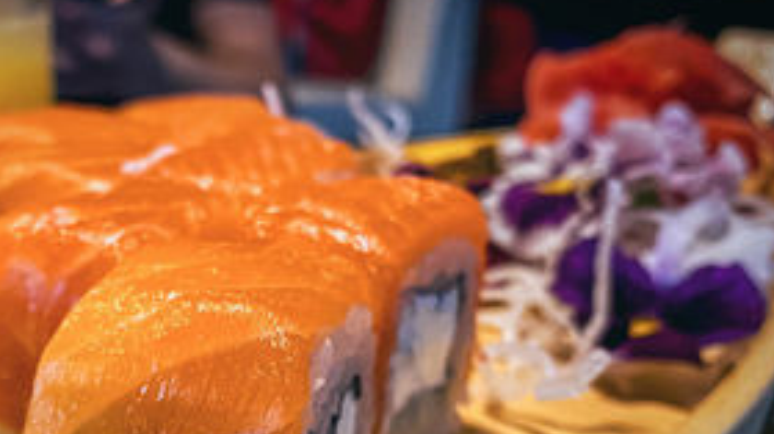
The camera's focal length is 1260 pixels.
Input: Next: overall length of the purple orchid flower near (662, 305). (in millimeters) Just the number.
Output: 34
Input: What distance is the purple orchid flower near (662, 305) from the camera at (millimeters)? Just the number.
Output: 211
